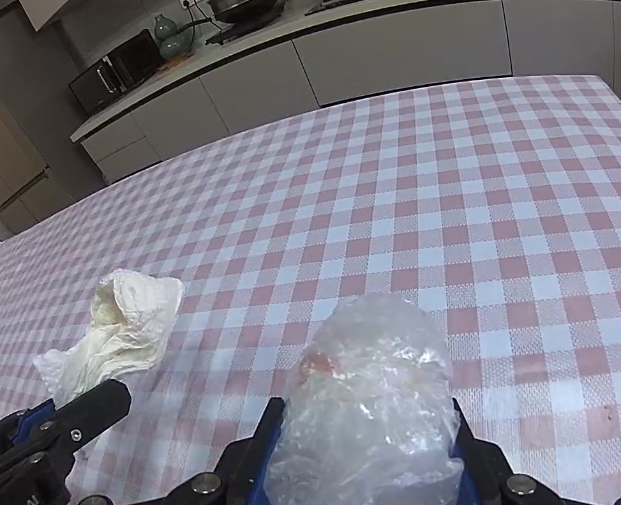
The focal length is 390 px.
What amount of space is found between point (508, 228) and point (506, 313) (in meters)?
0.058

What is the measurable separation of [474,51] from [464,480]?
1508 mm

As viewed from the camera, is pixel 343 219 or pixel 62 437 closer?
pixel 62 437

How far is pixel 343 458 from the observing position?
0.080 m

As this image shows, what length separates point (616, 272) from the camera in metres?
0.152

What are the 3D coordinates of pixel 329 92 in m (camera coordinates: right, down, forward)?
(0.059, -0.640, 1.478)

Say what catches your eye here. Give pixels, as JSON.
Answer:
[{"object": "crumpled clear plastic bag", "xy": [369, 397]}]

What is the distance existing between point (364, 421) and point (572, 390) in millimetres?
104

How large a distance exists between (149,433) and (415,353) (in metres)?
0.173

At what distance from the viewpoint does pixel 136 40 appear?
1743 mm

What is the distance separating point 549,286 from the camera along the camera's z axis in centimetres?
16.3

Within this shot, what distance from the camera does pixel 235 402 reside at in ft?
0.615

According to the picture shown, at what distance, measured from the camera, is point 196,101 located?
161.0 centimetres

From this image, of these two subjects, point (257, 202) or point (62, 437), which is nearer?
point (62, 437)

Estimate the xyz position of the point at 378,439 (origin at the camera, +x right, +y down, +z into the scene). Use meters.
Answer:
(0.015, 0.042, 0.080)

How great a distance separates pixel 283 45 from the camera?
136.9 cm

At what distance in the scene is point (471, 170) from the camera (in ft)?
0.803
